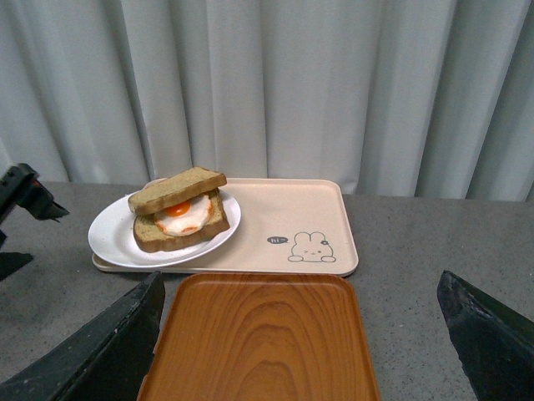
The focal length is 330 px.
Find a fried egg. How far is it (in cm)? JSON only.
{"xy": [186, 217], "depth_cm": 49.7}
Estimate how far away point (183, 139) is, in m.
0.624
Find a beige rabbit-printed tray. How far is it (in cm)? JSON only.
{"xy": [294, 230], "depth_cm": 53.9}
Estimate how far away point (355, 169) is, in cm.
62.3
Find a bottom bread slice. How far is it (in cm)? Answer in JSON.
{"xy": [151, 240], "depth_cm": 47.2}
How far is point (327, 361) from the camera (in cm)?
34.1
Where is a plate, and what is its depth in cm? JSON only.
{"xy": [110, 236], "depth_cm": 49.9}
